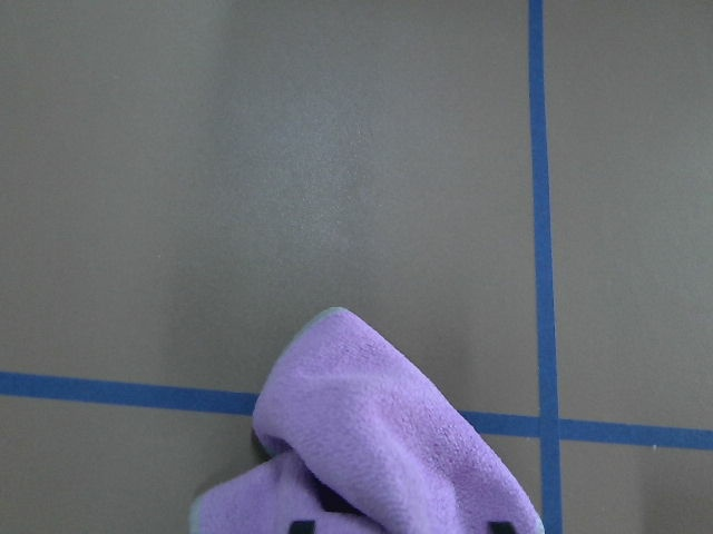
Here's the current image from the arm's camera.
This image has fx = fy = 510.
Could you estimate how far the spot at pixel (525,286) is from the camera?
A: 66.4 cm
B: 17.7 cm
C: 27.5 cm
D: 42.7 cm
C
farther from camera: the spot at pixel (440,42) or the spot at pixel (149,196)?
A: the spot at pixel (440,42)
B: the spot at pixel (149,196)
A
Let me know the depth of the spot at pixel (525,188).
A: 7.0 cm
B: 29.3 cm
C: 14.3 cm
B
